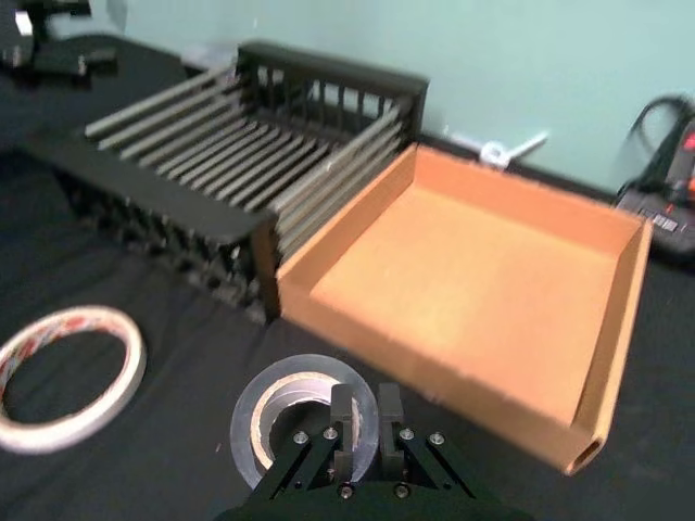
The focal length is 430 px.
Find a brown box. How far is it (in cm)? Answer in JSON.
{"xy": [483, 284], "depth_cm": 32.2}
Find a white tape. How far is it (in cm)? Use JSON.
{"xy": [45, 439], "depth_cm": 23.0}
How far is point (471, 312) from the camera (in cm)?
30.4
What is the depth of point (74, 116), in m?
0.53
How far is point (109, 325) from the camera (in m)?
0.29
